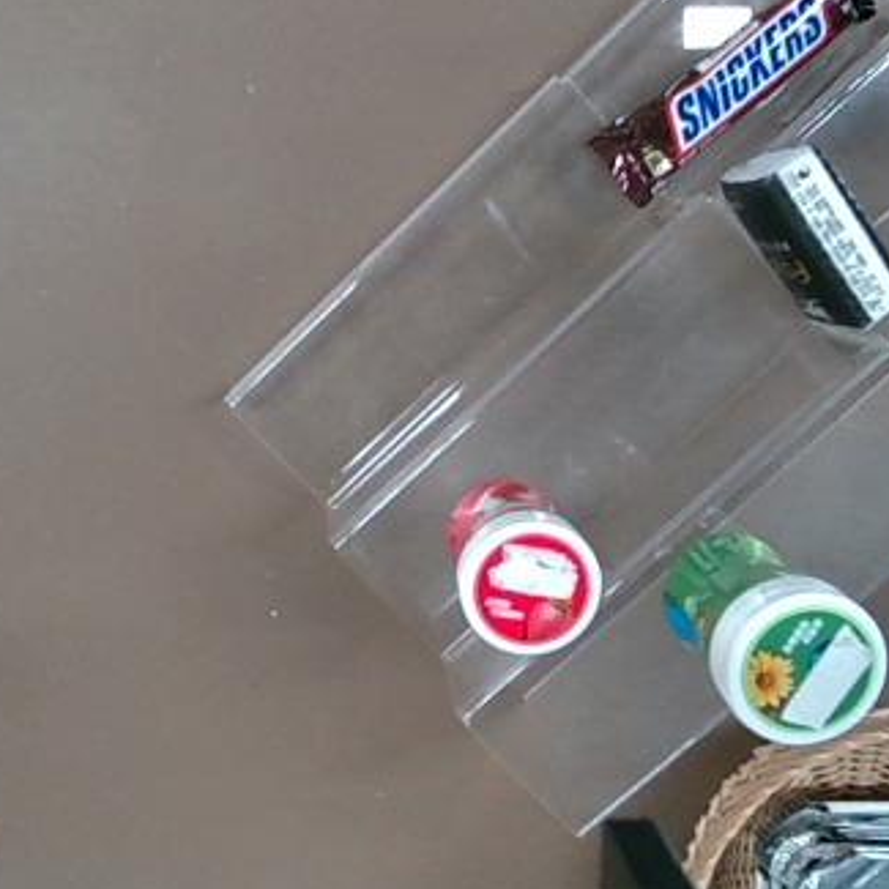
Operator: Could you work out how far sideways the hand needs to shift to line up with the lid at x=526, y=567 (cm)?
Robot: 7.0 centimeters right or so.
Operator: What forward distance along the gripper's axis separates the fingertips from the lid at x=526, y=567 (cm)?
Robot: 24.9 centimeters or so.
